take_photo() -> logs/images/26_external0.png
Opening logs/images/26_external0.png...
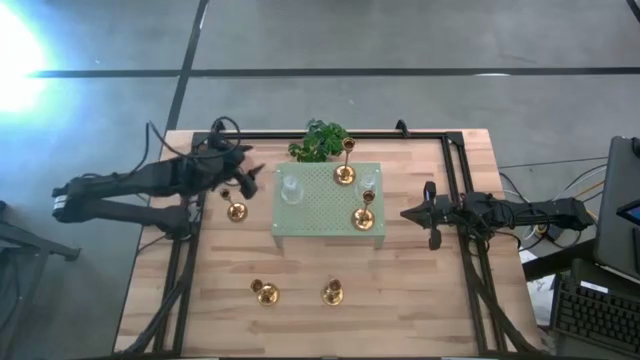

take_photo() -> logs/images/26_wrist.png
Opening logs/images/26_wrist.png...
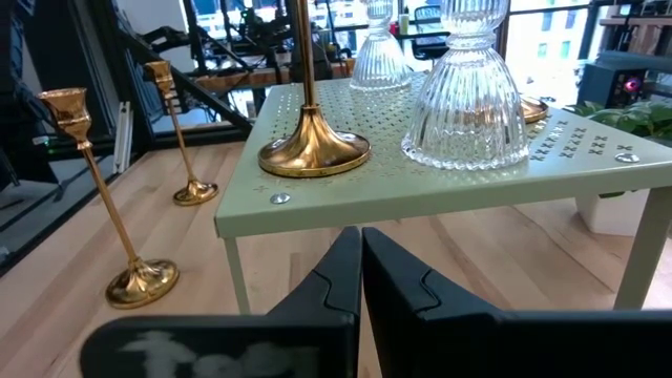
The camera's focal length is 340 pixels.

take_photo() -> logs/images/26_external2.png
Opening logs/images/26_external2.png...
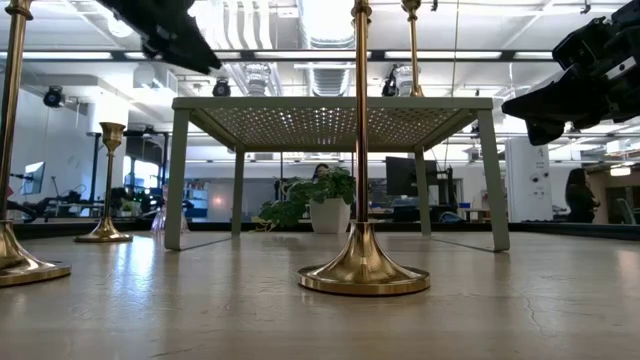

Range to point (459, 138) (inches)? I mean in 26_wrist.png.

6.6 in.

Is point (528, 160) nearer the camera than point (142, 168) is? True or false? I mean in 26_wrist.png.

True.

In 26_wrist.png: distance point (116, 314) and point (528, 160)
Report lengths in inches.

14.0 in.

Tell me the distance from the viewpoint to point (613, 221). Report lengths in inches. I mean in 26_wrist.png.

13.5 in.

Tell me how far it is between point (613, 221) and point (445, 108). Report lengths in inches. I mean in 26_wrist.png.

11.6 in.

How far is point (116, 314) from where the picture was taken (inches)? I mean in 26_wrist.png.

12.3 in.

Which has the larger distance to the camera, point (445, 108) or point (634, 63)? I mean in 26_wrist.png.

Point (634, 63).

